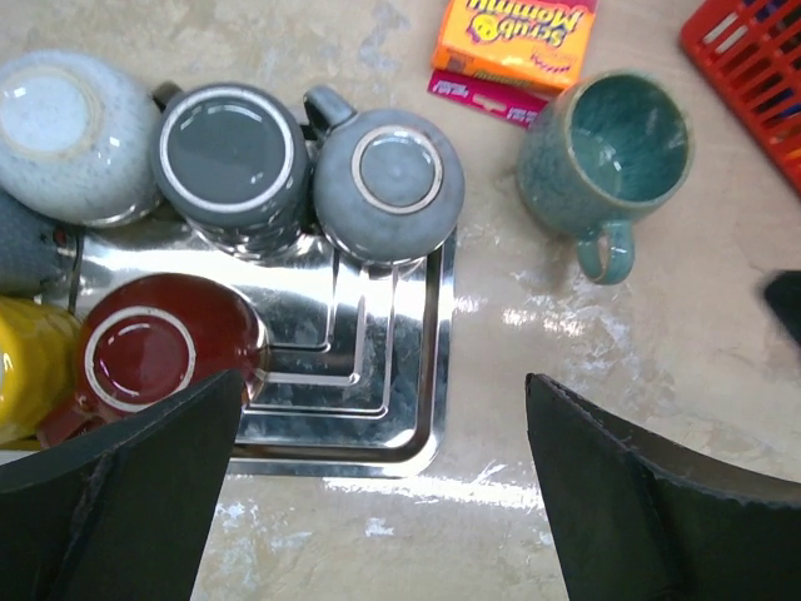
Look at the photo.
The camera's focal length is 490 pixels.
Q1. Would moving the gripper left in the camera's view bring it closer to the red mug near (168, 331)?
A1. Yes

Q2. If someone wants the gripper to touch the dark grey mug near (229, 155), which way, left or right, should they move it in the camera's view?
A2. Left

Q3. If the robot was trying to centre the yellow mug near (38, 332), did its aim overshoot to the right?
A3. Yes

Q4. From the camera's view, is it untrue that the yellow mug near (38, 332) is not to the right of the red mug near (168, 331)?
A4. No

Q5. If this image is rotated 90 degrees clockwise, would the dark grey mug near (229, 155) end up above or below the gripper?
A5. Above

